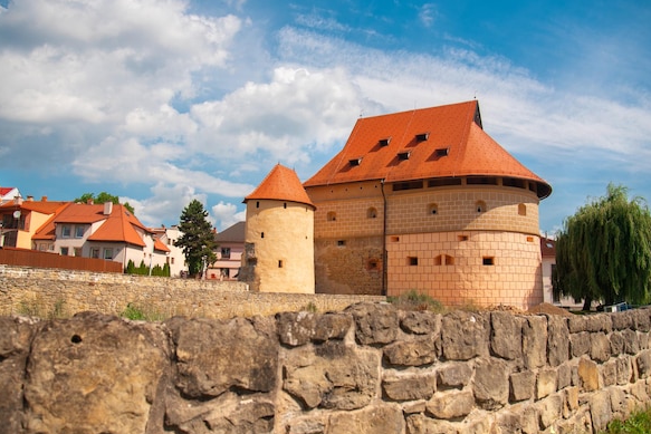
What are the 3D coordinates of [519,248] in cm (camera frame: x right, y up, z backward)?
(1151, -185, -3258)

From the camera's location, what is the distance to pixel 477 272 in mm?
32144

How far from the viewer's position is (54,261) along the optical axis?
25.6 m

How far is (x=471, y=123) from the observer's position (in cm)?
3583

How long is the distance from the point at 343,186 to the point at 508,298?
42.4 ft

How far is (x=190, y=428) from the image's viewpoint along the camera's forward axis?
2.62m

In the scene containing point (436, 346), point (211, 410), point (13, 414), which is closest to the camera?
point (13, 414)

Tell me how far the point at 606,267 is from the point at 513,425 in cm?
2798

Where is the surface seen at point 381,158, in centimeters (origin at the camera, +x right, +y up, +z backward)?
(381, 396, -3746)

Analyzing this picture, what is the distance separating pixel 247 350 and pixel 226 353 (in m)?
0.12

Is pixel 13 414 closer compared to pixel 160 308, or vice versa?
pixel 13 414

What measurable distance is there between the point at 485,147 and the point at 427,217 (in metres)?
5.64

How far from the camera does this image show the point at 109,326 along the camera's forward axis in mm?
2506

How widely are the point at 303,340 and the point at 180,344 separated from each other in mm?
735

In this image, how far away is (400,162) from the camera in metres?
36.3

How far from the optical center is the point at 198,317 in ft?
9.28

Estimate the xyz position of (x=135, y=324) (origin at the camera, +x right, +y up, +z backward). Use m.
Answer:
(-0.89, -0.50, -2.57)

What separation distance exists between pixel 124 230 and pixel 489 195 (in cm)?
3017

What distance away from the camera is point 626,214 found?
1137 inches

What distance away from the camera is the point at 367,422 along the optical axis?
3.32 m

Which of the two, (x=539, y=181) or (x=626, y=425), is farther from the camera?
(x=539, y=181)

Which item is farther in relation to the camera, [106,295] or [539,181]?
[539,181]

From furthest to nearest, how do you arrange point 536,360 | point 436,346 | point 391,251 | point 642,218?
point 391,251
point 642,218
point 536,360
point 436,346
